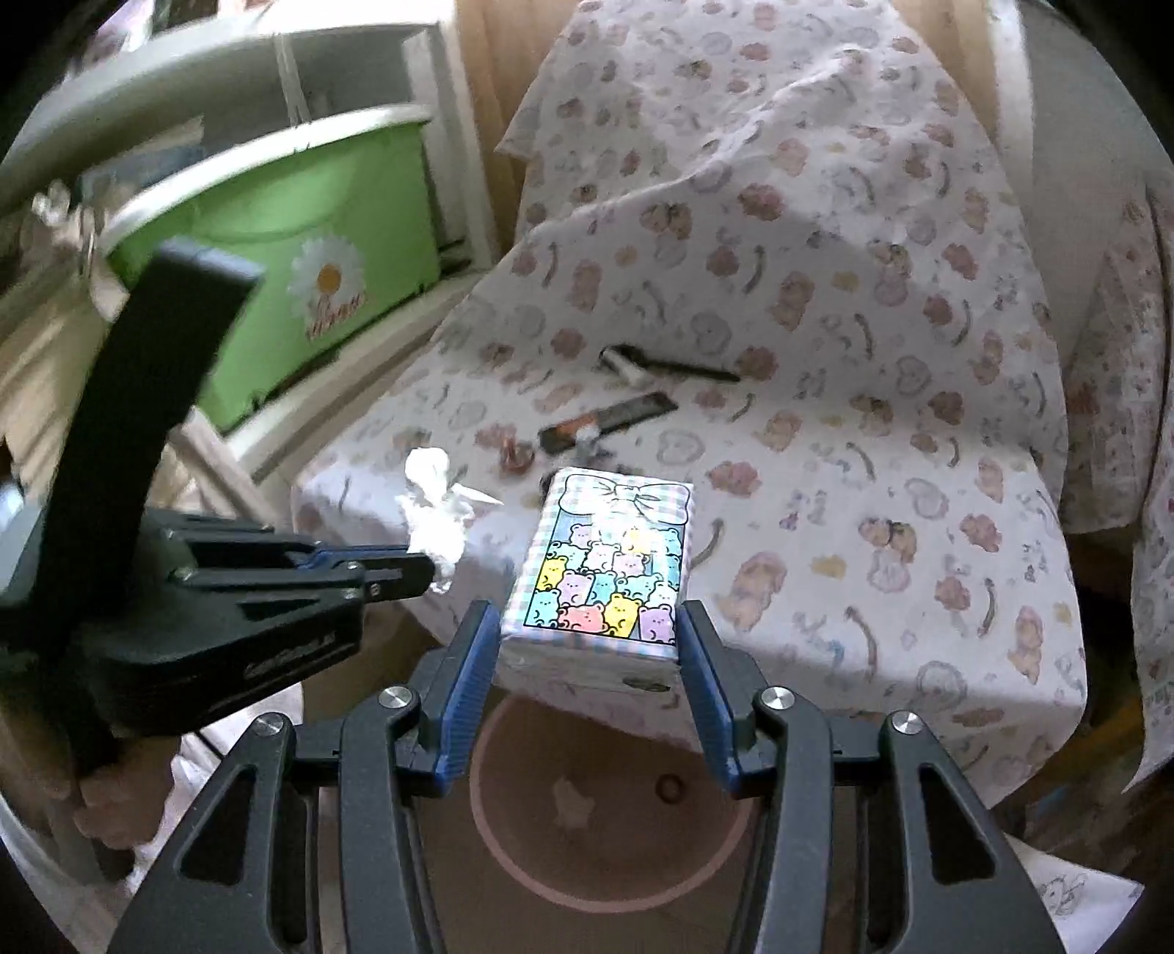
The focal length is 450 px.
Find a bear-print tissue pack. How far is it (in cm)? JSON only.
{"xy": [601, 581], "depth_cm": 13.1}
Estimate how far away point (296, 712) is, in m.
0.276
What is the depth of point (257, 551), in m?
0.137
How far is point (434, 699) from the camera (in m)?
0.076
